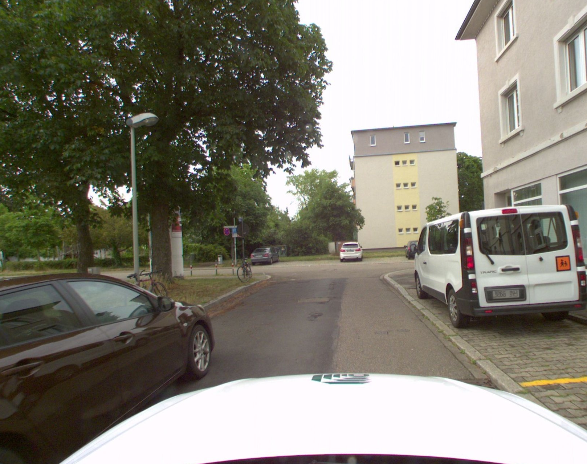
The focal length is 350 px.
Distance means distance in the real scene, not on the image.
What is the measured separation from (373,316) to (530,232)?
11.1 ft

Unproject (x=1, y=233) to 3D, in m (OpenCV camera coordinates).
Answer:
(-31.29, 0.29, 42.48)

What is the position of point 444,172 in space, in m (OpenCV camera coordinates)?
(18.46, -7.14, 41.10)

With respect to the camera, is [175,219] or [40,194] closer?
[40,194]

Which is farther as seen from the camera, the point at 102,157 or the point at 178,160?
the point at 178,160

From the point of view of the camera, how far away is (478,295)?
5.07 metres

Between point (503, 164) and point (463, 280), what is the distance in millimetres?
8957

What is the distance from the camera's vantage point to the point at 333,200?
32.8 metres

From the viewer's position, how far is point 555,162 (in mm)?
8961

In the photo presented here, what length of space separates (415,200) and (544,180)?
33.3 m

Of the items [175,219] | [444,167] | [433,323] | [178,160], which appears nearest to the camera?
[433,323]

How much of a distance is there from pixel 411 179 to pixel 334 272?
28067 mm

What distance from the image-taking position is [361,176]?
143ft

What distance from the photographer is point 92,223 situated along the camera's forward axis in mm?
14585

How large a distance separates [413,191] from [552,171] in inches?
1332

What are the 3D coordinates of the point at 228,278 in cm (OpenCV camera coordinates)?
(-318, 236, 1832)

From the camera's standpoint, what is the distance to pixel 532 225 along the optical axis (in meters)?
6.03

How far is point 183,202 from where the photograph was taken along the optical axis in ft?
42.1

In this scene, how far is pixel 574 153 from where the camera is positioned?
817cm

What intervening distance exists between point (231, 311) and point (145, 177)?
14.9 ft

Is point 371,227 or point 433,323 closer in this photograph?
point 433,323

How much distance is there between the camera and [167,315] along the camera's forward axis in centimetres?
385

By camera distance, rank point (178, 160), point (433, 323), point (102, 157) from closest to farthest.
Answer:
point (433, 323) < point (102, 157) < point (178, 160)
